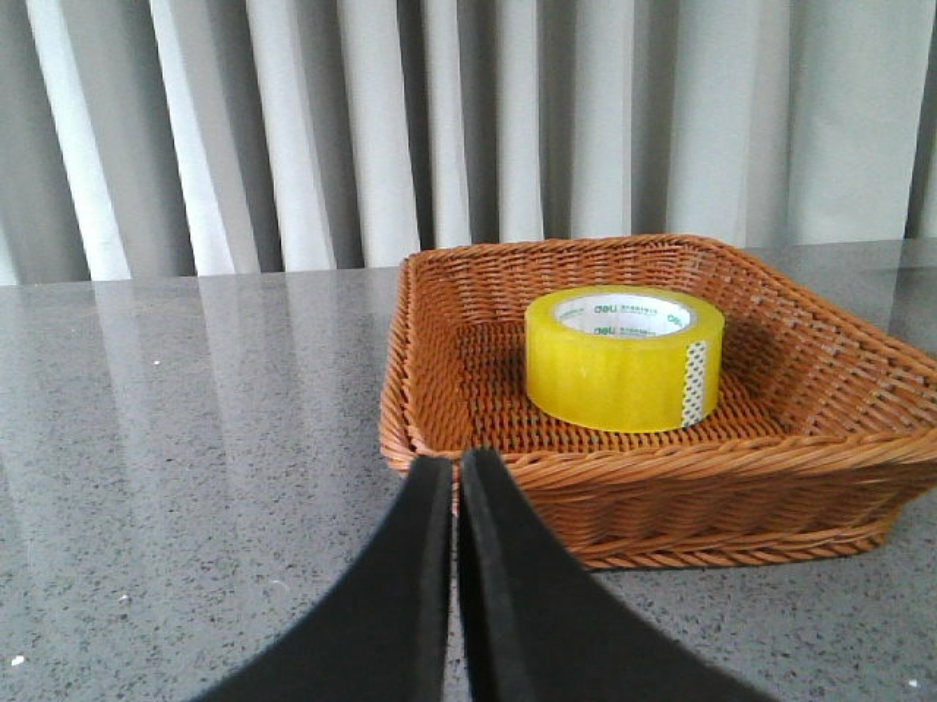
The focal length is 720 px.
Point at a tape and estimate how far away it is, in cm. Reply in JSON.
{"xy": [622, 357], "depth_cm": 37.3}
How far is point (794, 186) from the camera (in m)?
0.80
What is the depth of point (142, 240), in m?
0.78
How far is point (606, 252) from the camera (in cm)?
56.4
